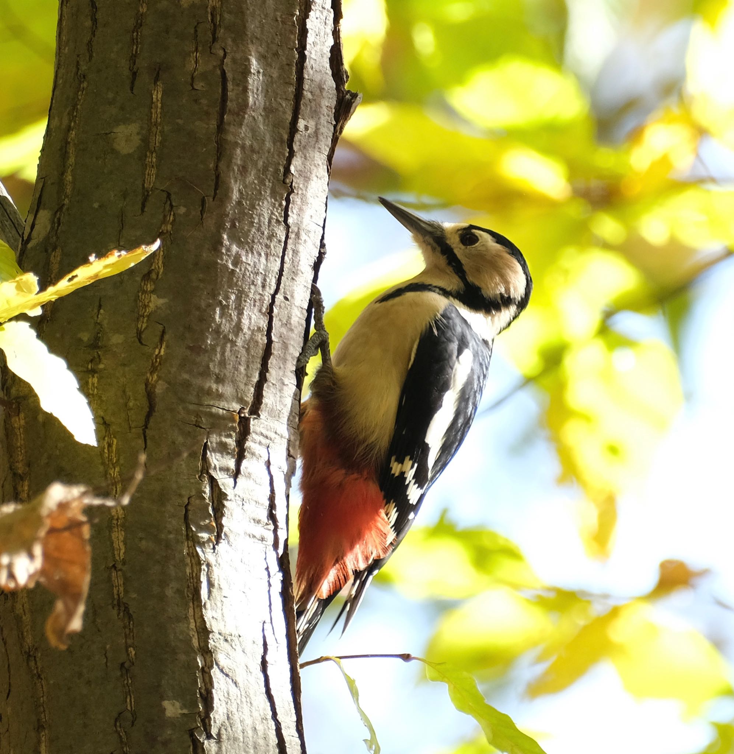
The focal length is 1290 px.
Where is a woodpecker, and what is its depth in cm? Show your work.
Position in the image: (397, 405)
Opposite edges: (299, 650), (480, 228)
Size in the image = √((480 - 299)² + (650 - 228)²) = 459 px
Real size ≈ 21.0 cm
Depth = focal length · real size / size in the image = 1290 · 21.0 / 459 = 59.0 cm
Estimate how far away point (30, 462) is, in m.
0.380
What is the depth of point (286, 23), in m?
0.420
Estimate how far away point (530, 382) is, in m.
0.539
